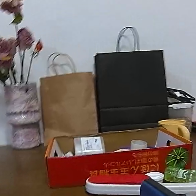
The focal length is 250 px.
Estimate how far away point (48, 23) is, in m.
0.962
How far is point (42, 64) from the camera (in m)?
0.986
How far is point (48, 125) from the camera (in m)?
0.964
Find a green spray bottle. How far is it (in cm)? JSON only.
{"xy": [187, 175], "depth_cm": 44.9}
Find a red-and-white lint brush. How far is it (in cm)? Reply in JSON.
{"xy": [121, 185], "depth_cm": 44.7}
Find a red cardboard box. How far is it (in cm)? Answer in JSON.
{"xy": [117, 164], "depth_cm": 51.8}
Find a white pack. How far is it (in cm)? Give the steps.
Position in the image: (89, 145)
Opposite edges: (74, 146), (103, 144)
Size in pixels = √((103 - 74)² + (146 - 144)²) = 29 px
Actual size ≈ 8.4 cm
Depth = focal length × actual size / size in pixels = 250 × 8.4 / 29 = 72.4 cm
